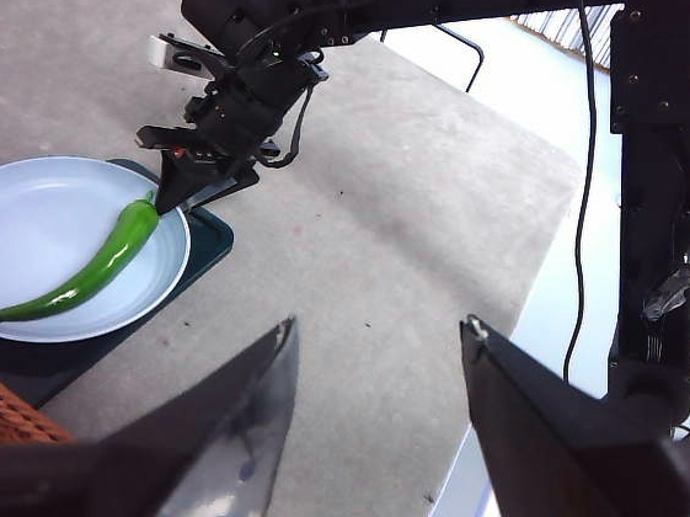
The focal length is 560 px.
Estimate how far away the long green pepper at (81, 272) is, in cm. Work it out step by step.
Real size ≈ 14.1 cm
Endpoints: (21, 320), (156, 214)
Size in pixels = √((156 - 21)² + (320 - 214)²) = 172 px
Distance from the camera = focal length · real size / size in pixels = 560 · 14.1 / 172 = 45.9 cm
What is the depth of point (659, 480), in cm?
5.6
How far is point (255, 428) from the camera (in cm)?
9.7
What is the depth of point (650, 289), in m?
0.411
